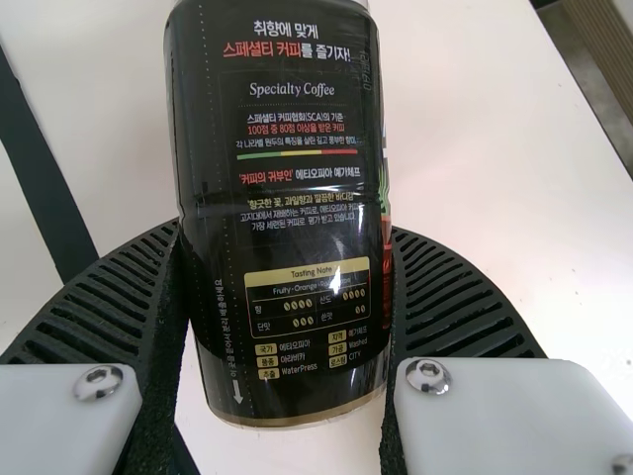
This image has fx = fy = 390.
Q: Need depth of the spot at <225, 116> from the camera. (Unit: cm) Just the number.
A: 8.8
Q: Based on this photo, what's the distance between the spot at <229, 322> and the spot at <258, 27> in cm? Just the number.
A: 6.9
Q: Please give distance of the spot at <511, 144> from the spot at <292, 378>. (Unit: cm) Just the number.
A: 21.3
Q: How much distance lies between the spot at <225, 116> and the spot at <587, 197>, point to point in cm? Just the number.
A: 24.6
